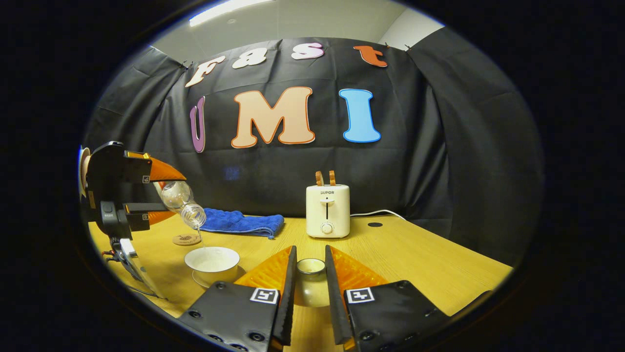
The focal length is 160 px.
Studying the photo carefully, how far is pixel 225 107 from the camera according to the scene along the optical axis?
0.631m

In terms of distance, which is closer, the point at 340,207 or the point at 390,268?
the point at 390,268

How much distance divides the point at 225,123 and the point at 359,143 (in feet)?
2.110

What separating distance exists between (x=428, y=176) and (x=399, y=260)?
49.4 centimetres

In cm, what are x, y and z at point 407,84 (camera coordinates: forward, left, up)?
(56.4, -49.2, 56.8)

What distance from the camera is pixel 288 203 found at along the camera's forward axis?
693 millimetres

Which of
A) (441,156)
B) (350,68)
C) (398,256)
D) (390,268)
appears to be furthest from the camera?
(350,68)

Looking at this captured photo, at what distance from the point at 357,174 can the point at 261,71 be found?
2.647ft

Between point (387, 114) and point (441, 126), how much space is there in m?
0.283

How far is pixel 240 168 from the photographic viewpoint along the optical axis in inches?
26.29

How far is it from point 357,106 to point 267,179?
21.64 inches

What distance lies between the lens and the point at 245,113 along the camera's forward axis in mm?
635

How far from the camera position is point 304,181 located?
26.46 inches

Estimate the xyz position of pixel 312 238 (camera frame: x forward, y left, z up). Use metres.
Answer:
(0.446, 0.002, -0.203)

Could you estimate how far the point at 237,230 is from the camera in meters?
0.447

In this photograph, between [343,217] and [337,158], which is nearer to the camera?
[343,217]

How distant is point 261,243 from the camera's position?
0.391 meters

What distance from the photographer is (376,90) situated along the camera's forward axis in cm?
61.0

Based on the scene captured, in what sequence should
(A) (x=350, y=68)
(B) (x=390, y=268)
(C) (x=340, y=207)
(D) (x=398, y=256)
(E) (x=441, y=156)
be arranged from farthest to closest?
(A) (x=350, y=68)
(E) (x=441, y=156)
(C) (x=340, y=207)
(D) (x=398, y=256)
(B) (x=390, y=268)

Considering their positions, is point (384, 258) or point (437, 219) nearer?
point (384, 258)

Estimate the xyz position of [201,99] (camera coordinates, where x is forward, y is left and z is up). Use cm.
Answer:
(56.6, 58.9, 47.8)

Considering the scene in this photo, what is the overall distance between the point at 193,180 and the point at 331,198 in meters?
0.743

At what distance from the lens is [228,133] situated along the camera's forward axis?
64.4cm
